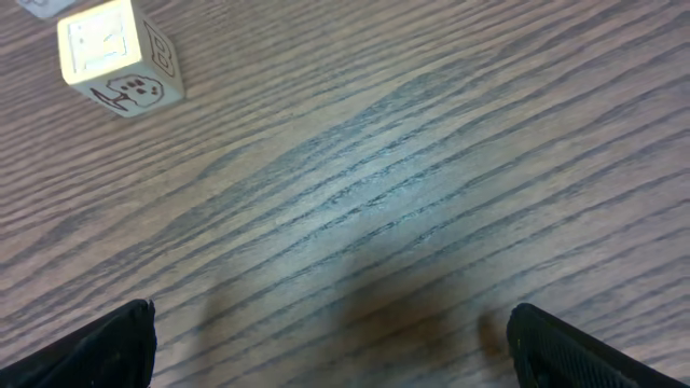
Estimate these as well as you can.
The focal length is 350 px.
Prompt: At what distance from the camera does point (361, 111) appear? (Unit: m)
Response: 0.145 meters.

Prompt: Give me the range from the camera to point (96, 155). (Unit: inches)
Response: 6.1 inches.

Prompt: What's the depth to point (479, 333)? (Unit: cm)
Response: 12.3 centimeters.

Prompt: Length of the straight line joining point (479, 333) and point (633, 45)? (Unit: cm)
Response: 12.8 centimeters.

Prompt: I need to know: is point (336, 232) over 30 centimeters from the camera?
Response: No.

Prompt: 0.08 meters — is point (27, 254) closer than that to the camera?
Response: No.

